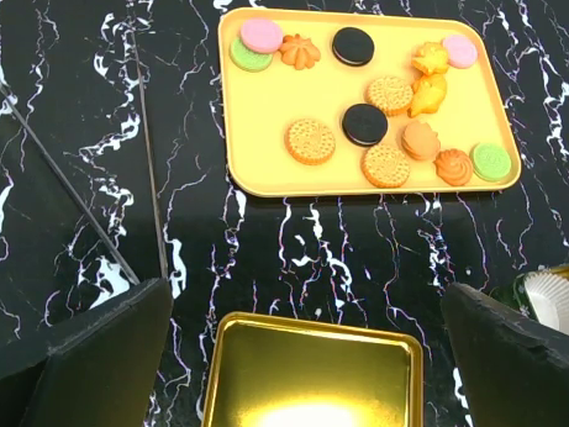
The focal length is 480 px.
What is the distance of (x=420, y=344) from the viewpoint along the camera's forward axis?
41.6 cm

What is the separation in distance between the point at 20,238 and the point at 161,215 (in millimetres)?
112

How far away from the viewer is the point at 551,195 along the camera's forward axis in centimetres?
50.4

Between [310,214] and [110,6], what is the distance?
0.300 m

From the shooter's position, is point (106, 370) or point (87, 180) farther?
point (87, 180)

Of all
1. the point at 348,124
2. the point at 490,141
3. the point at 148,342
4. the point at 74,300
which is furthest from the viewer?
the point at 490,141

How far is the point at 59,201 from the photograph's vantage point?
0.420 m

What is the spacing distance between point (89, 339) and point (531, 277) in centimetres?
41.9

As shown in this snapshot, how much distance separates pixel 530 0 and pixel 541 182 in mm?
278

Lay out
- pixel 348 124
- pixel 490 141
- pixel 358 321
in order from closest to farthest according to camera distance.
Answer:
pixel 358 321 < pixel 348 124 < pixel 490 141

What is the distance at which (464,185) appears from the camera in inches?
19.14

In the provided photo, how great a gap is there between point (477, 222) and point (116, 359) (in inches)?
17.07

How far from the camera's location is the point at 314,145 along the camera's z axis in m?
0.467

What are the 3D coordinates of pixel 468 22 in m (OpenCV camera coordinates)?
(0.228, -0.236, 0.590)

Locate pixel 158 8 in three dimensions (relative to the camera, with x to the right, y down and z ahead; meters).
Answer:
(-0.131, -0.215, 0.521)

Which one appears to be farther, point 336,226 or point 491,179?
point 491,179

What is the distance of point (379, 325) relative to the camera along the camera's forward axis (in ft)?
1.371

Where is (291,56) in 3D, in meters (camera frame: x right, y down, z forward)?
(0.008, -0.163, 0.509)

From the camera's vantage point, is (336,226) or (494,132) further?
(494,132)

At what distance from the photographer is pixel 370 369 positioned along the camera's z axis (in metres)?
0.398

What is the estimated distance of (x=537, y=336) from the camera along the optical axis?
0.097m

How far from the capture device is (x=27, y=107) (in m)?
0.451

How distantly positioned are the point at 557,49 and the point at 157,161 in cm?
51.1
